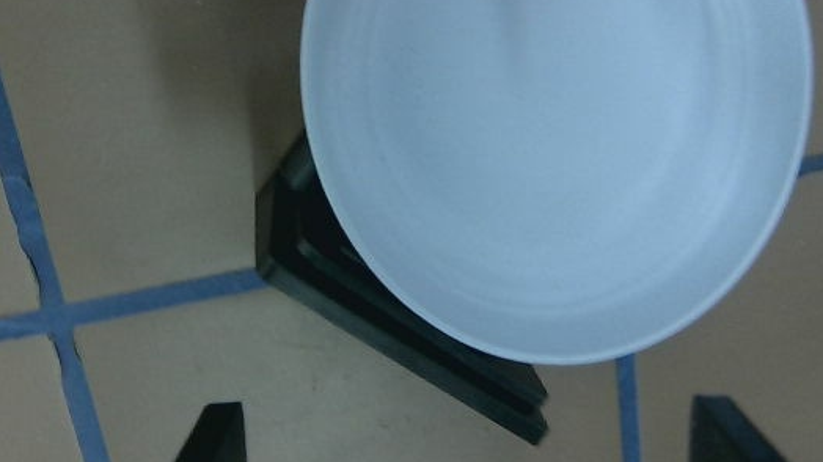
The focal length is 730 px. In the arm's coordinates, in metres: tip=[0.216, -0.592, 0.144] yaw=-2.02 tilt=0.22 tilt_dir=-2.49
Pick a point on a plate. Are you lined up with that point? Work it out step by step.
Plate: at (555, 68)
Spot straight below the gripper: (396, 285)
Offset right in the image ≈ 0.073 m
Offset up in the image ≈ 0.063 m
Image right, in the arm's axes = (cos(yaw), sin(yaw)) = (cos(-2.02), sin(-2.02)) = (-0.434, -0.901)
Image up, in the arm's axes = (-sin(yaw), cos(yaw)) = (0.901, -0.434)
Move = offset right * image right + offset up * image up = 0.073 * (-0.434, -0.901) + 0.063 * (0.901, -0.434) = (0.025, -0.093) m
Goal = tip + move = (0.216, -0.592) + (0.025, -0.093) = (0.241, -0.685) m
Length of the move = sqrt(0.025^2 + (-0.093)^2) = 0.096 m
Lined up (within 0.02 m)? 0.096 >= 0.02, so no
